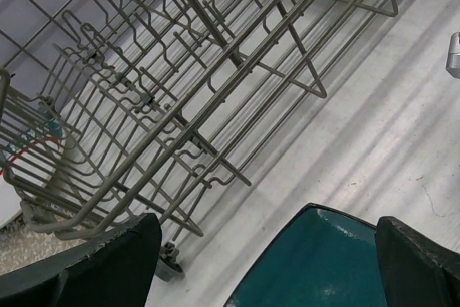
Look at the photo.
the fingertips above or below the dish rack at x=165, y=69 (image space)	below
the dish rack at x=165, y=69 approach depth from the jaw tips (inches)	14.3
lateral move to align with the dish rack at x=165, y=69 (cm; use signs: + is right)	-15.0
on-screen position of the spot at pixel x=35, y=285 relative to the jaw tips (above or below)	below
